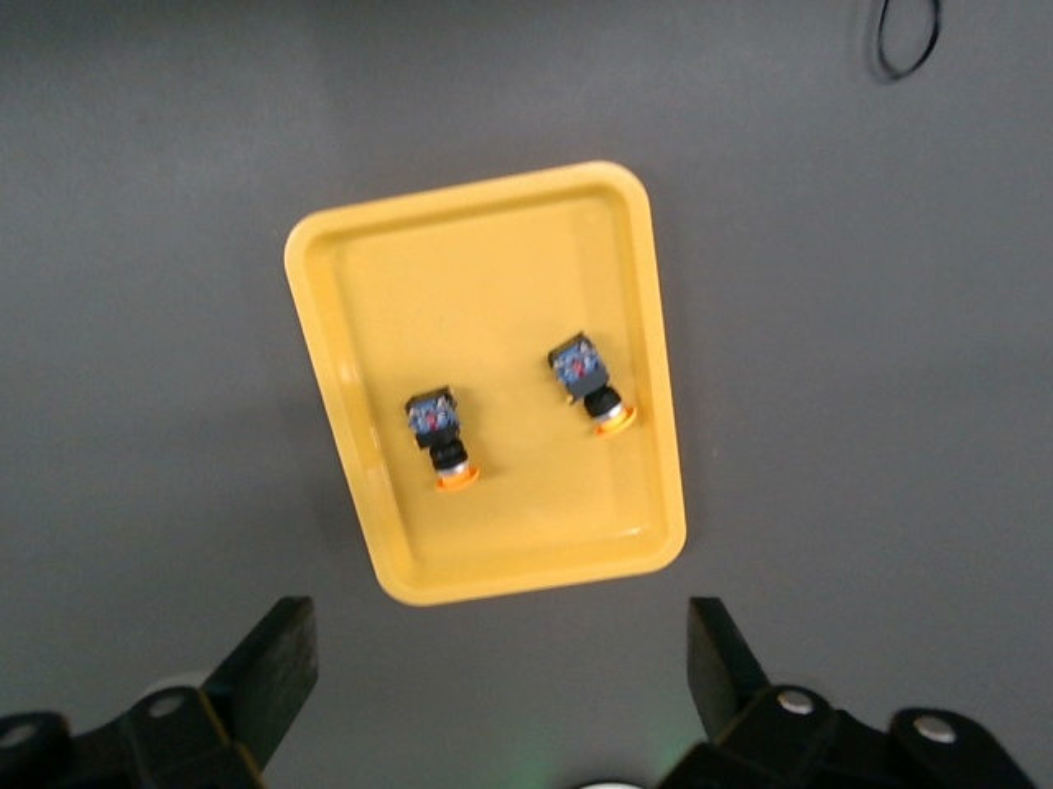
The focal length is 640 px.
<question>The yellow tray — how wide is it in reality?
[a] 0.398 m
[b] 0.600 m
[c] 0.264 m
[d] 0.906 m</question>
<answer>c</answer>
